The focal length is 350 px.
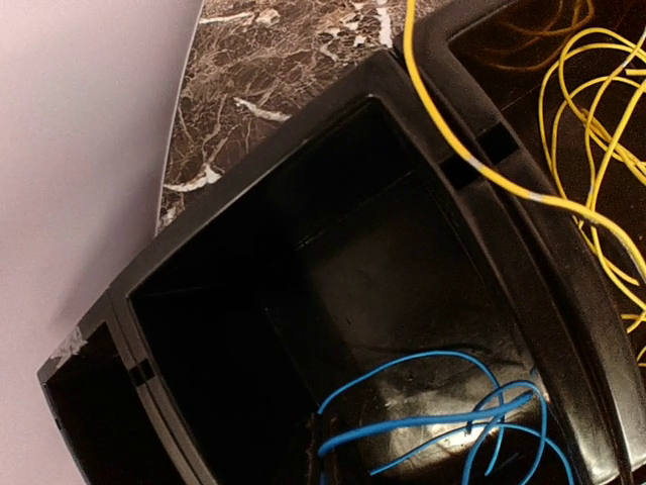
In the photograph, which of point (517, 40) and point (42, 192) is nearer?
point (517, 40)

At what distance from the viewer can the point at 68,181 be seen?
0.626ft

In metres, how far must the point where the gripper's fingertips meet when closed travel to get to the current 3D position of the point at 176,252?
0.068

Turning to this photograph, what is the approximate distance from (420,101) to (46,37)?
232 millimetres

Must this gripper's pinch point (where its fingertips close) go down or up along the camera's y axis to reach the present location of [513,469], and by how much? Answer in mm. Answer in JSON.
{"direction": "down", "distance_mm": 52}

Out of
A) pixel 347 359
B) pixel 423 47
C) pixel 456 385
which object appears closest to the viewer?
pixel 423 47

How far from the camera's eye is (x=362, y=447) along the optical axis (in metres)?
0.152

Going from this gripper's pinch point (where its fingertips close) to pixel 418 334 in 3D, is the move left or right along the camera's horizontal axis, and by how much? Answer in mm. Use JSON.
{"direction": "right", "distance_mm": 43}

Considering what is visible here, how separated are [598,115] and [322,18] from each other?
14.6 cm

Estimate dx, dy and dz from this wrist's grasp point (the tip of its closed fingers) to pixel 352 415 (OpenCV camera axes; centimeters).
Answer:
(1.6, 3.1, 6.4)

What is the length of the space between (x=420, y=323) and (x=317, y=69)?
13.4cm

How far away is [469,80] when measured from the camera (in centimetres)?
6.3

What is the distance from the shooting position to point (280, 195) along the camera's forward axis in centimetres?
9.9

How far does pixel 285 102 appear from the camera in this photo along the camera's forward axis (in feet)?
0.561

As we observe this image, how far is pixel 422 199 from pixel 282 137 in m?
0.082

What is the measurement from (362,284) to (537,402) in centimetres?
9.8

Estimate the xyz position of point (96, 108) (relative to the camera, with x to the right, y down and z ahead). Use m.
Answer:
(-0.154, -0.096, 0.199)

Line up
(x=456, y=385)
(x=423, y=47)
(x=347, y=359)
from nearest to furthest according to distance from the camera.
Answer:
(x=423, y=47), (x=456, y=385), (x=347, y=359)

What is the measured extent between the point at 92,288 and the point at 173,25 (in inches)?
8.84

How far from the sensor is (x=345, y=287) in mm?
157

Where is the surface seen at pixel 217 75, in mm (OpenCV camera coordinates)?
(-60, -103, 190)

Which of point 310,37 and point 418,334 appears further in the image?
point 310,37

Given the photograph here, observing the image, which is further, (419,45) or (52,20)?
(52,20)

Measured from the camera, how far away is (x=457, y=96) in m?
0.064

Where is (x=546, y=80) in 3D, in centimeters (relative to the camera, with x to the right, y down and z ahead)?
(9.6, -6.7, 11.0)

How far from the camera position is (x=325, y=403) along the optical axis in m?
0.161

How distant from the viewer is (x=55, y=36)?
15.2cm
